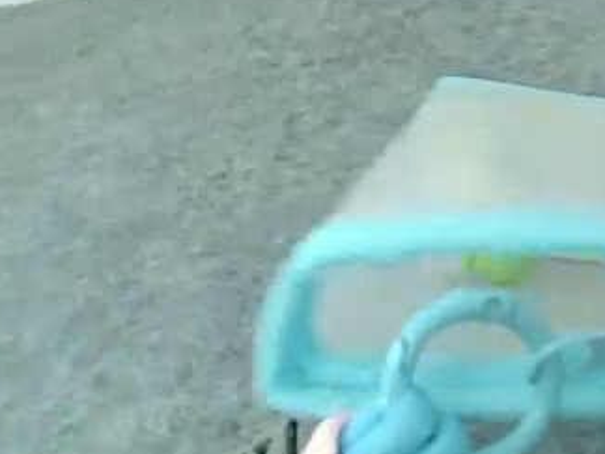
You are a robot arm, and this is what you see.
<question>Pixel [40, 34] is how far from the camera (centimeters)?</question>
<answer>Approximately 42.8 centimeters.</answer>
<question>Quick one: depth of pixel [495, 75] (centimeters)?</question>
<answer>It's roughly 33.7 centimeters from the lens.</answer>
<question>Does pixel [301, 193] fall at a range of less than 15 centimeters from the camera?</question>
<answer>no</answer>
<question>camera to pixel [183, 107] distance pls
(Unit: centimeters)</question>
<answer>36.9 centimeters or so.</answer>
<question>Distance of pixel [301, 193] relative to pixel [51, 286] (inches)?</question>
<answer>That's roughly 3.8 inches.</answer>
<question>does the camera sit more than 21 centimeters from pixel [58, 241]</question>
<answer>yes</answer>
